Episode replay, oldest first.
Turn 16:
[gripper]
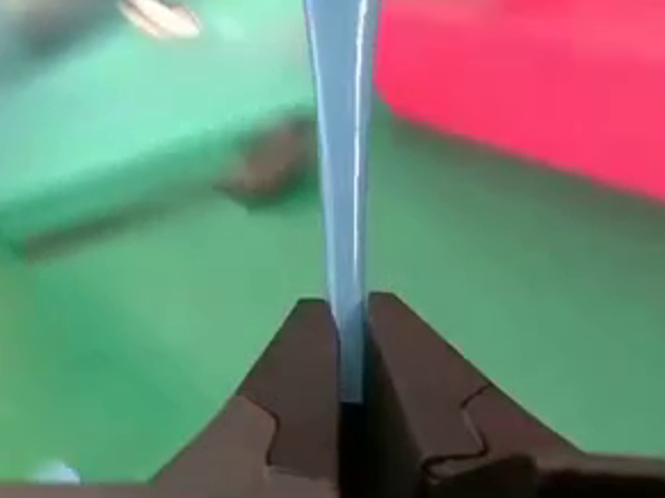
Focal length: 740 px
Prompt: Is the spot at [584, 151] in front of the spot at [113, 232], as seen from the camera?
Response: yes

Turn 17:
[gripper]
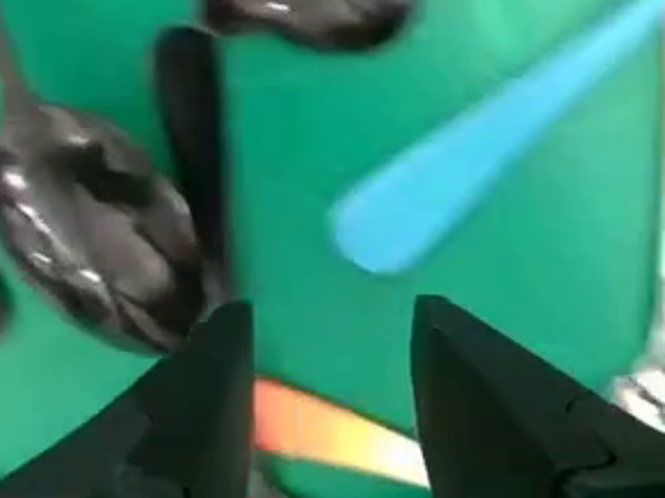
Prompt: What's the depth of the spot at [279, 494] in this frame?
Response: Close to 20.2cm.

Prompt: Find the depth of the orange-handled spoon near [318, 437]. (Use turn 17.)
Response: I'd say 19.6cm.

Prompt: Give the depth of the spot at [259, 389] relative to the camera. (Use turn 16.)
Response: It's 7.5cm away.

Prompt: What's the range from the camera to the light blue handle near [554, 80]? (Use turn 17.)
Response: That's 16.7cm.

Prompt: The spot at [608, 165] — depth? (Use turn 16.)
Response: The spot at [608, 165] sits about 27.4cm away.

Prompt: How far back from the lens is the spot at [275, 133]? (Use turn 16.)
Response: Looks like 35.7cm.

